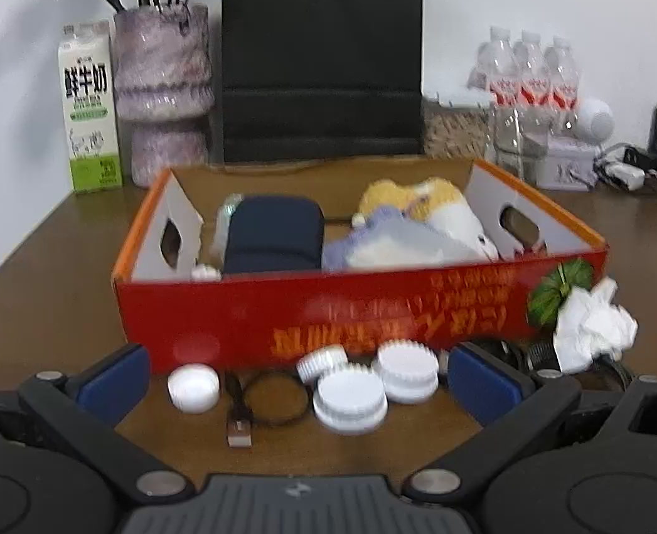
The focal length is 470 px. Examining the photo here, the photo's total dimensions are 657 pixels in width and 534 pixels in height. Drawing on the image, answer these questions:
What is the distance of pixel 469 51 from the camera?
65.4 cm

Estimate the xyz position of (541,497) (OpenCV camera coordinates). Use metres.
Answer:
(0.030, 0.033, 0.056)

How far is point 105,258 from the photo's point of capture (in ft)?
1.363

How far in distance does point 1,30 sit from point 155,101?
0.349m

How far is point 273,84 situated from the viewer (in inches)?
21.44

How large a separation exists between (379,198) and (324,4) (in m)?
0.271

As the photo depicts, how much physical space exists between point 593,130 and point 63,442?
31.97 inches

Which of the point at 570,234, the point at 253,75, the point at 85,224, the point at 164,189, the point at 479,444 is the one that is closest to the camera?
the point at 479,444

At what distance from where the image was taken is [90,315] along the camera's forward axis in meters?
0.332

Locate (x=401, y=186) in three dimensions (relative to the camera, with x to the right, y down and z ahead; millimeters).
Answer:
(77, -83, 482)

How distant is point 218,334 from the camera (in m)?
0.263

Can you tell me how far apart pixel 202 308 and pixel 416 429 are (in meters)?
0.136

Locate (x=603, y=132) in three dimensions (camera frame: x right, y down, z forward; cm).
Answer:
(46.8, -21.5, 67.0)

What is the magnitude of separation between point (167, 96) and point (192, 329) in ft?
1.231

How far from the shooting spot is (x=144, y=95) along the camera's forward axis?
51.4 centimetres

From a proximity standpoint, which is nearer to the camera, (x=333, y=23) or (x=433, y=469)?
(x=433, y=469)

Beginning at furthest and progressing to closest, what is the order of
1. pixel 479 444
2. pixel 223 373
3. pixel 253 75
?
1. pixel 253 75
2. pixel 223 373
3. pixel 479 444

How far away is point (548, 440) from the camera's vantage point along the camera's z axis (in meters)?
0.079

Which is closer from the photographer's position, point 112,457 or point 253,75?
point 112,457

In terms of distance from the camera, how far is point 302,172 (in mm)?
459

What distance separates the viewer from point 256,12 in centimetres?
50.3

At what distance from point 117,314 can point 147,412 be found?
115 millimetres

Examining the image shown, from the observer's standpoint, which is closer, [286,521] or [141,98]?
[286,521]
